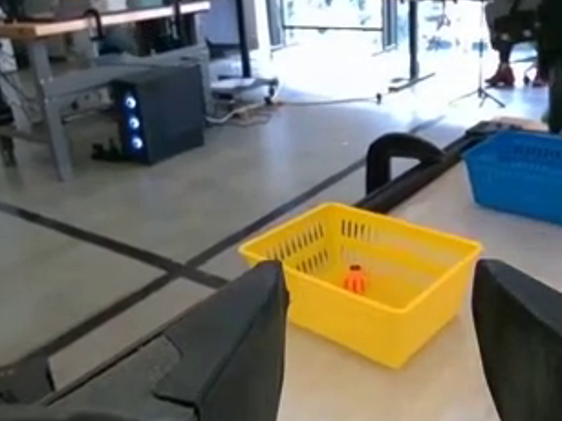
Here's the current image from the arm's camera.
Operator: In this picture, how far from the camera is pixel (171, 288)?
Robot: 2.24 m
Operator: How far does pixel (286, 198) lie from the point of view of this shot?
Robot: 2.96 m
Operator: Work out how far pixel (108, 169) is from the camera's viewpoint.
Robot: 3.55 m
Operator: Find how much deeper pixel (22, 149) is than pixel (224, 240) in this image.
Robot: 1.47 m
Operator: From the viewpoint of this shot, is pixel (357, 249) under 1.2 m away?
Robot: yes
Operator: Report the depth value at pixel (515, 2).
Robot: 0.48 m
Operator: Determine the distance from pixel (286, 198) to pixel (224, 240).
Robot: 0.52 m
